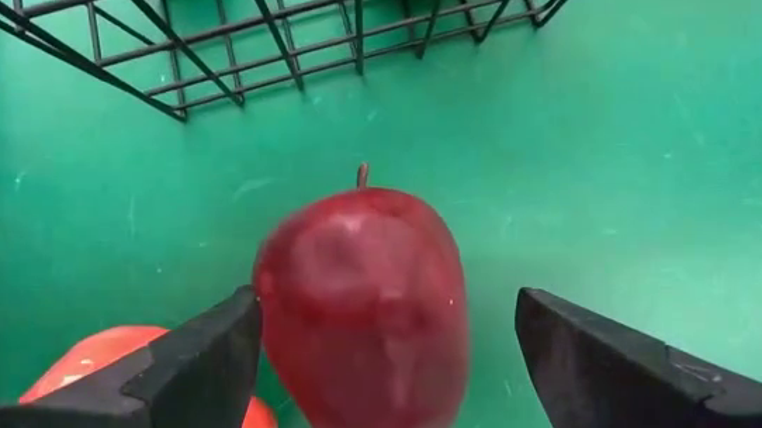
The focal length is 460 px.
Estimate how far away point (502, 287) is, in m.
0.172
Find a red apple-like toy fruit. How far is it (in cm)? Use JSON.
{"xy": [356, 273], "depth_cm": 11.4}
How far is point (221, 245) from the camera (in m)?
0.183
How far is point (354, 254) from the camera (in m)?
0.115
